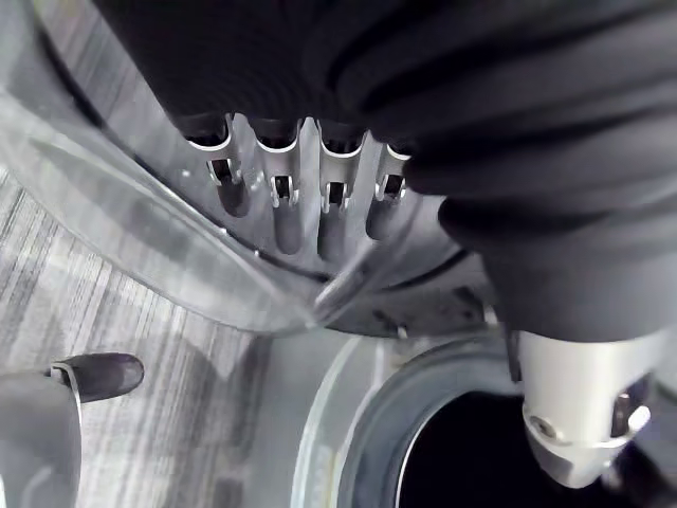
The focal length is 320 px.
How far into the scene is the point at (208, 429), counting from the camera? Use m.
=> 0.570
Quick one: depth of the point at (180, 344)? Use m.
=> 0.575
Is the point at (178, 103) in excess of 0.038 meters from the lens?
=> yes
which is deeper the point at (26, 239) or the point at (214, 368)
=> point at (214, 368)
